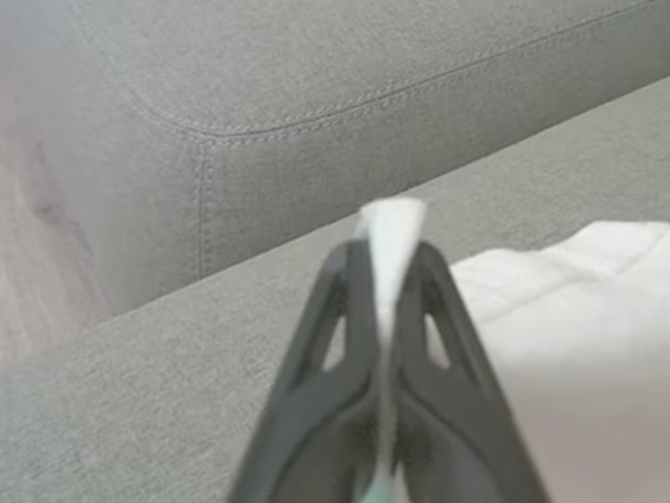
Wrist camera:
please estimate depth for the spot at pixel (x=272, y=110)
Use m.
=> The distance between the lens and the spot at pixel (x=272, y=110) is 0.443 m.
Camera-to-spot at pixel (x=174, y=215) range? Use m.
=> From the viewpoint of this photo, the spot at pixel (x=174, y=215) is 0.458 m away.
whether the spot at pixel (x=472, y=202) is farther from the viewer than the spot at pixel (x=140, y=22)
(Y/N)
=> N
Find the depth of the spot at pixel (x=425, y=390). Use m.
=> The spot at pixel (x=425, y=390) sits 0.081 m from the camera.
Say the depth of the spot at pixel (x=518, y=482). Use m.
=> The distance between the lens and the spot at pixel (x=518, y=482) is 0.069 m.
Depth estimate for the spot at pixel (x=297, y=56), please. Use m.
=> The spot at pixel (x=297, y=56) is at a depth of 0.461 m.
